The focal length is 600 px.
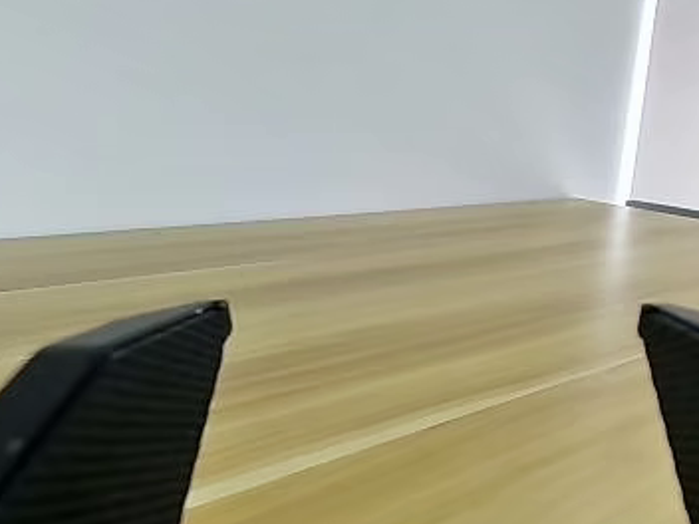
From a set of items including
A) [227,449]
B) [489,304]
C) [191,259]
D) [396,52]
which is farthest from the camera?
[396,52]

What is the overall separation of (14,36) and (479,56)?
0.491m

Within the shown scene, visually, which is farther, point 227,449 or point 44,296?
point 44,296

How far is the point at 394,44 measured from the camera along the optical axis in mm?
694

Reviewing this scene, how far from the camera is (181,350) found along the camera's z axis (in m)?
0.086

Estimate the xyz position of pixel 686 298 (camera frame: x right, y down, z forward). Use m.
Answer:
(0.285, 0.031, 0.481)

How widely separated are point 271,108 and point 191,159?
101 millimetres

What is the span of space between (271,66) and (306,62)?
0.130 ft

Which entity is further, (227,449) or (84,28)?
(84,28)

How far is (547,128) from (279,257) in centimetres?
44.9

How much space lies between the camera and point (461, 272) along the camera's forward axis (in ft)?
1.805

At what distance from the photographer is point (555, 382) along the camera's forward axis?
34.2 cm

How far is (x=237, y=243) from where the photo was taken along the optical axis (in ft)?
2.046

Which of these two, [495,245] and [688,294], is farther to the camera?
[495,245]

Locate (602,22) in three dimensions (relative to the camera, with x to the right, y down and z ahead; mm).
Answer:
(348, -330, 788)

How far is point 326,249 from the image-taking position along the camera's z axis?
61.4 centimetres

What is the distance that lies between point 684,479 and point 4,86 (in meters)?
0.632

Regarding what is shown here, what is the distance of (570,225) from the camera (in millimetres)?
727

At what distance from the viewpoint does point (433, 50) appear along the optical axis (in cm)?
71.5

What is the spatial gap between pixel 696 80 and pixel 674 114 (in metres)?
0.052

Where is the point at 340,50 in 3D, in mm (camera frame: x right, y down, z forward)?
(-9, -237, 674)

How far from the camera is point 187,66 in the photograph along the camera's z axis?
62.3cm

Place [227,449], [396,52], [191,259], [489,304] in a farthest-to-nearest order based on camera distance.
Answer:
[396,52], [191,259], [489,304], [227,449]
